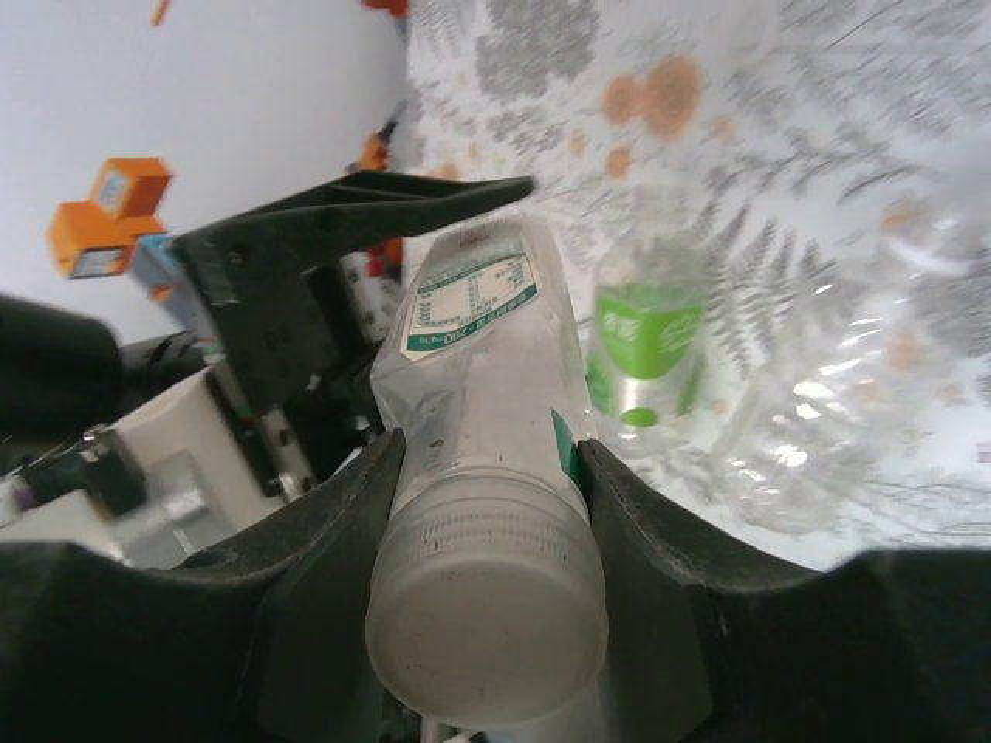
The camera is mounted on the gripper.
How far does the bottle at (658, 302) extend at its longest? [m]
0.187
Determine the physical width of the bottle at (658, 302). [m]
0.062
Nearer to camera: the white cap at (486, 619), or the bottle at (658, 302)?
white cap
What's the camera's distance to the printed label at (480, 287)? [m]
0.195
